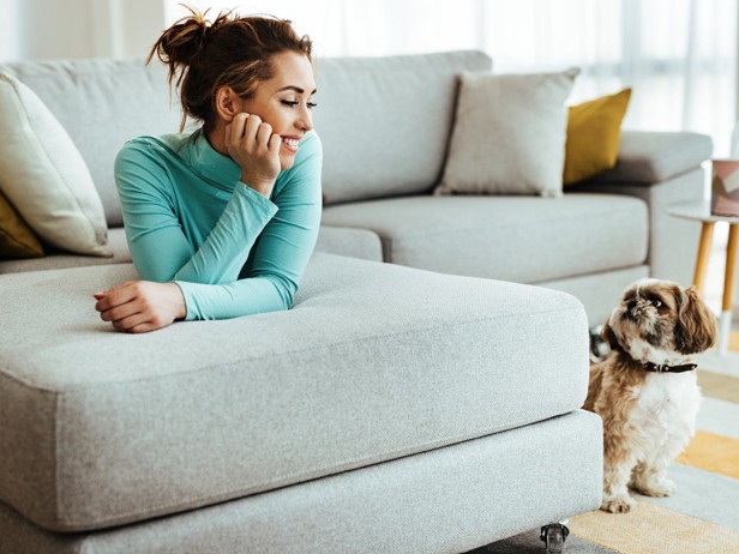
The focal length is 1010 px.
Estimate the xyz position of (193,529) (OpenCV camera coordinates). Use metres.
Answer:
(-0.24, 0.34, 1.38)

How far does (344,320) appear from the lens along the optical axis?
157cm

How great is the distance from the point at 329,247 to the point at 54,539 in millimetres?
1551

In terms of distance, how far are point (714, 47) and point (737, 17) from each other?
0.34 m

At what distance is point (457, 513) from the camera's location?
1626 mm

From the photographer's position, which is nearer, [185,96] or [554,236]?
[185,96]

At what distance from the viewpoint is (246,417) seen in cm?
140

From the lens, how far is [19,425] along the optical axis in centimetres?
132

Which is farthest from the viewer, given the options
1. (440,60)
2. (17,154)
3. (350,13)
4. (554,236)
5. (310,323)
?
(350,13)

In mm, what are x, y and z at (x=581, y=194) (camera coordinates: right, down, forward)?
(730, -283, 3473)

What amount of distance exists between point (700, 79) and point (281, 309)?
300cm

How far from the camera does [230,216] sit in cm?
174

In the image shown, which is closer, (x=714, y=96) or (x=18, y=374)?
(x=18, y=374)

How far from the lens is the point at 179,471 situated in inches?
53.2

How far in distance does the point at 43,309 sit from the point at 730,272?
7.70 ft

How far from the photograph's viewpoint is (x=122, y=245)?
2556 millimetres

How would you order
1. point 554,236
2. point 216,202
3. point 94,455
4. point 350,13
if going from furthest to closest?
point 350,13 → point 554,236 → point 216,202 → point 94,455

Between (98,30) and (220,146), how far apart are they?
3288 millimetres

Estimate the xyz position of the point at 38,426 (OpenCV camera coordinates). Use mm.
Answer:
(-421, 190, 1289)

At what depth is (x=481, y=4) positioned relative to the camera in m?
4.99

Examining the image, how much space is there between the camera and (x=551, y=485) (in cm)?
174

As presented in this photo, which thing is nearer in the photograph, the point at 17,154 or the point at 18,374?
the point at 18,374

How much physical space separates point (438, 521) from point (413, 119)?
2225mm
